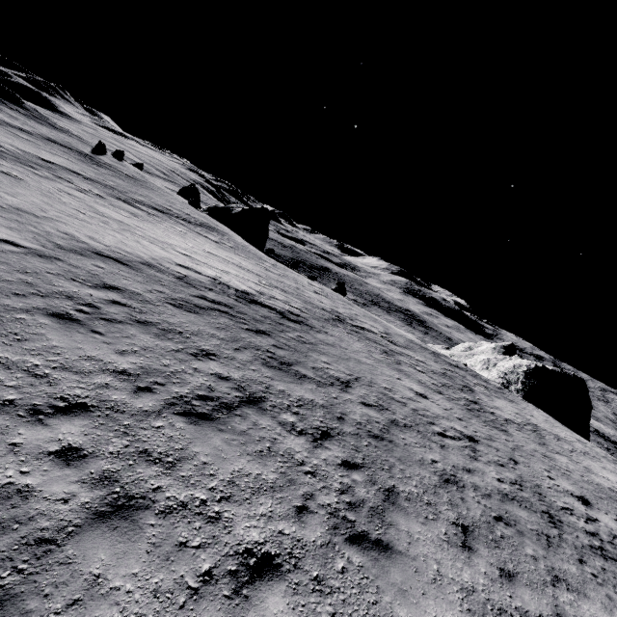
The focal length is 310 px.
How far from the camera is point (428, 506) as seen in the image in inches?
311

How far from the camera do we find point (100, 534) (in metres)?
3.96

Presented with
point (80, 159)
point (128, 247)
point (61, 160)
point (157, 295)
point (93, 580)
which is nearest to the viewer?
point (93, 580)

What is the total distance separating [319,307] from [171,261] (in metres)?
11.6

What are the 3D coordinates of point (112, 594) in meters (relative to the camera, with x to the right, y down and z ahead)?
(-2.23, 3.25, 3.51)

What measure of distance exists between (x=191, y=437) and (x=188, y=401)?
1080 millimetres

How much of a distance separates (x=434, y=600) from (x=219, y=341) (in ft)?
27.3

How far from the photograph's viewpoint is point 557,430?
24.9m

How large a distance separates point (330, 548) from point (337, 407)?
5.10 metres

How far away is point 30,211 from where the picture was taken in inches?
502

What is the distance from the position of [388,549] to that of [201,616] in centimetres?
376

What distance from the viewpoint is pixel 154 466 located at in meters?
5.19

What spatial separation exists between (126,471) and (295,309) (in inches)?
596

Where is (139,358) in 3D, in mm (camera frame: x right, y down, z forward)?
(-4160, 1221, 7586)

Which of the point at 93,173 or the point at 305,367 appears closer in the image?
the point at 305,367

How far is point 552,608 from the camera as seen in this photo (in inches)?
266

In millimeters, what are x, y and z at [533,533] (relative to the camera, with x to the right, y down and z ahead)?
(6721, 6721, 9211)

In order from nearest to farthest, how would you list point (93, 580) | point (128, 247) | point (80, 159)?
point (93, 580) → point (128, 247) → point (80, 159)

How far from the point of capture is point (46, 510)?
12.8ft

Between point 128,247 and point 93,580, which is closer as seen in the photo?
point 93,580

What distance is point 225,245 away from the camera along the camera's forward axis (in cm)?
2845

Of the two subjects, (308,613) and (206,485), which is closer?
(308,613)

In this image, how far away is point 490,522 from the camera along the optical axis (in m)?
8.63
